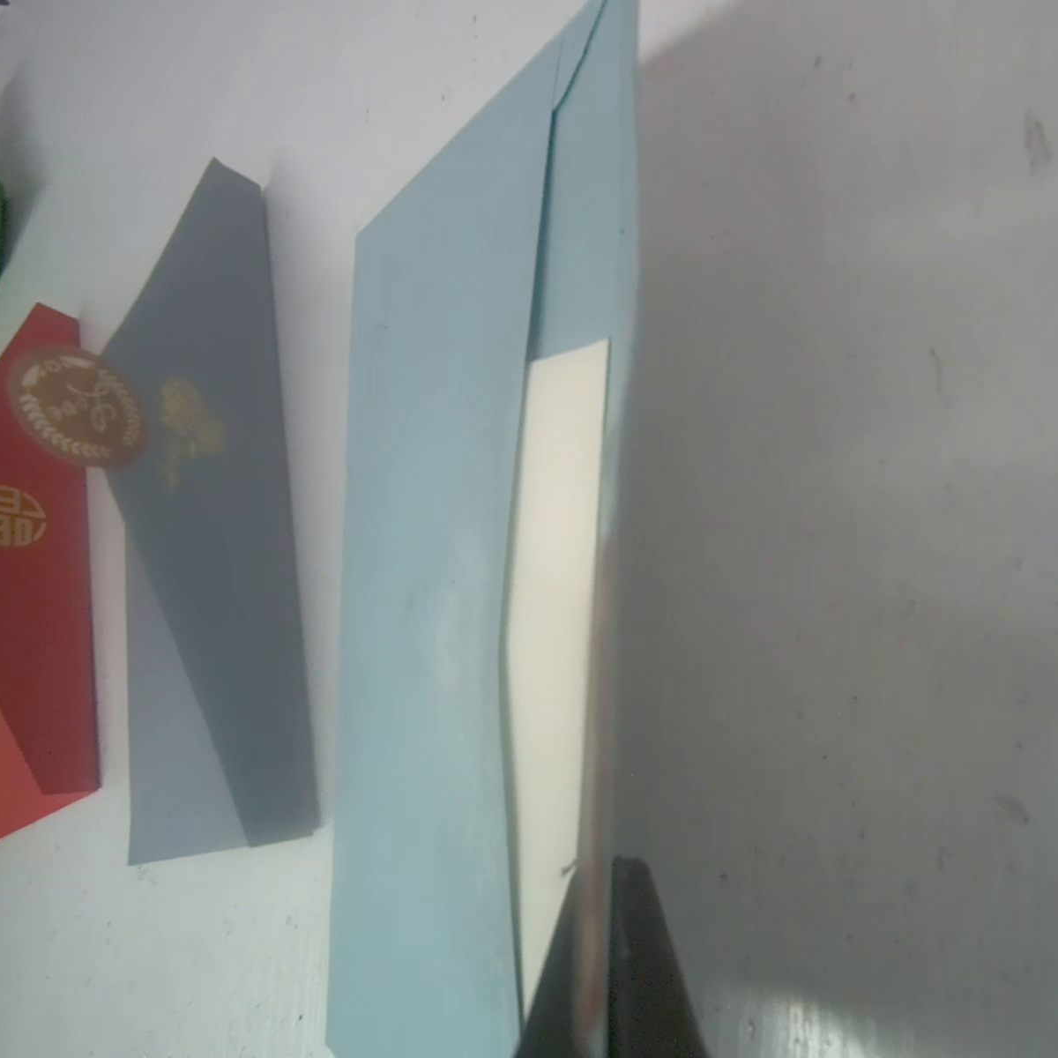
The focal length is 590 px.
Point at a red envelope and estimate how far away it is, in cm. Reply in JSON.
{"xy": [12, 567], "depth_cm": 24.1}
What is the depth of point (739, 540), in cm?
11.9
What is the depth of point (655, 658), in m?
0.125
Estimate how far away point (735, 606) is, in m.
0.118
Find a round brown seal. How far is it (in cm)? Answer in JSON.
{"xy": [70, 394], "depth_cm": 14.8}
